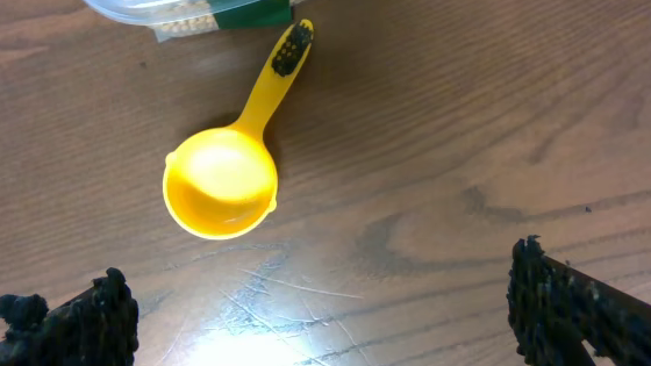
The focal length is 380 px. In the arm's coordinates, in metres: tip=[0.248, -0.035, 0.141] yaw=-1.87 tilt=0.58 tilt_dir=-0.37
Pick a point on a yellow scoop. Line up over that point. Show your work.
Yellow scoop: pixel (220, 186)
Where the gripper would land: (298, 250)
Gap right in the image ~ -0.048 m
Gap up in the image ~ 0.039 m
Image right, in the arm's axes = (cos(yaw), sin(yaw)) = (cos(-1.87), sin(-1.87)) = (-0.295, -0.956)
Image up, in the arm's axes = (-sin(yaw), cos(yaw)) = (0.956, -0.295)
Move = gap right * image right + gap up * image up = -0.048 * (-0.295, -0.956) + 0.039 * (0.956, -0.295) = (0.051, 0.034) m
Goal = tip + move = (0.248, -0.035) + (0.051, 0.034) = (0.299, -0.001) m
Distance to move = sqrt(0.051**2 + 0.034**2) = 0.061 m
Already lined up (within 0.02 m)? 0.061 >= 0.02, so no
